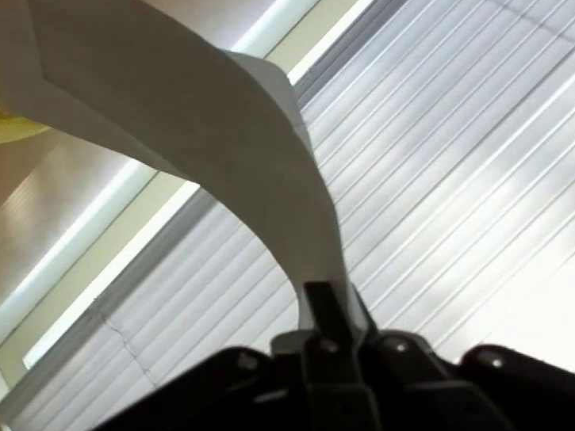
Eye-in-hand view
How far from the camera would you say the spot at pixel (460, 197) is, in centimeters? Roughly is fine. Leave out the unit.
57

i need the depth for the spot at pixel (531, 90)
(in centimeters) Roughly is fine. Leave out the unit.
58

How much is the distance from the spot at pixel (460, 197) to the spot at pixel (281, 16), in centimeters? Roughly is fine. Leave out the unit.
30

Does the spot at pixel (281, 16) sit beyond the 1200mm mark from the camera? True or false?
False.

